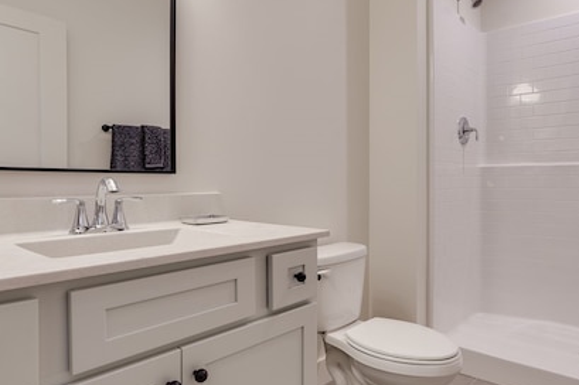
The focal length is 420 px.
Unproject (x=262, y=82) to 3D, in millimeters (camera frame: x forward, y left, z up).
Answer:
(1769, 106, 460)

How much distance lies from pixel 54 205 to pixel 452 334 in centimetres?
207

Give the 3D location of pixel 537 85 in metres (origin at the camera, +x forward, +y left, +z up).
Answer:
(2.58, -1.61, 0.69)

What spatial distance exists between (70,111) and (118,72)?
194 mm

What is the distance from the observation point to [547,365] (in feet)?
6.38

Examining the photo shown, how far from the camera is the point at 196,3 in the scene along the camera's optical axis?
155cm

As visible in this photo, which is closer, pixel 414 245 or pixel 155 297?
pixel 155 297

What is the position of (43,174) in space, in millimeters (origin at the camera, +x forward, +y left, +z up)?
(1251, 679, 52)

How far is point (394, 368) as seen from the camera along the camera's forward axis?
1511 millimetres

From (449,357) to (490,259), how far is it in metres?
1.51

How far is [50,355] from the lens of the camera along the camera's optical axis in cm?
75

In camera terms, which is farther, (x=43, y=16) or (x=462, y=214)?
(x=462, y=214)

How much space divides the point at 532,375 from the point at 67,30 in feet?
7.66

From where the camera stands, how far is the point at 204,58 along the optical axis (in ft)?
5.18

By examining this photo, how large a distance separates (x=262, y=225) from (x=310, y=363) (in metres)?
0.44

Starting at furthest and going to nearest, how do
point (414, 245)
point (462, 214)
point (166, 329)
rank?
point (462, 214), point (414, 245), point (166, 329)

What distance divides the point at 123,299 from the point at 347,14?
185 centimetres

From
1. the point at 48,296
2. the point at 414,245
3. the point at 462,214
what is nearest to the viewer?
the point at 48,296

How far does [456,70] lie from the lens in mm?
2441

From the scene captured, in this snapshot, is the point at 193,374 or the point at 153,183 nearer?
the point at 193,374

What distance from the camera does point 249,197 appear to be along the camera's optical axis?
1.73 metres

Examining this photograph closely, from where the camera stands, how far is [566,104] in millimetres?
2461

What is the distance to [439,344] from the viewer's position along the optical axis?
1.57 metres
